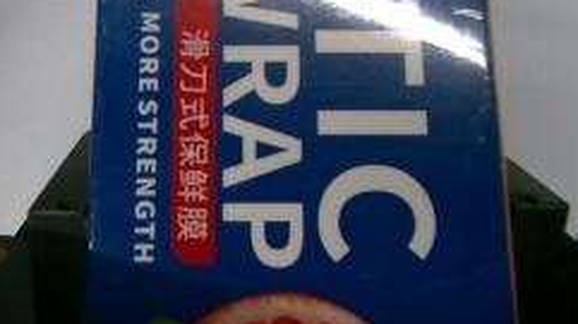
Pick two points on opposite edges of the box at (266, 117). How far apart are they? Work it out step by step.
Real span: about 4.9 cm
Opposite edges: (94, 117), (495, 117)
Apparent span = 495 - 94 = 401 px
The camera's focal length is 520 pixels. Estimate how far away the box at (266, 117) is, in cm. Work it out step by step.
Depth = focal length * real span / apparent span = 520 * 4.9 / 401 = 6.4 cm
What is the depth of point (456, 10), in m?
0.07
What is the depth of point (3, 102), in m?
0.25
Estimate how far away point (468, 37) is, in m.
0.07
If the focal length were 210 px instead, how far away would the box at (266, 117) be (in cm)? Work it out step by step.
Depth = focal length * real span / apparent span = 210 * 4.9 / 401 = 2.6 cm
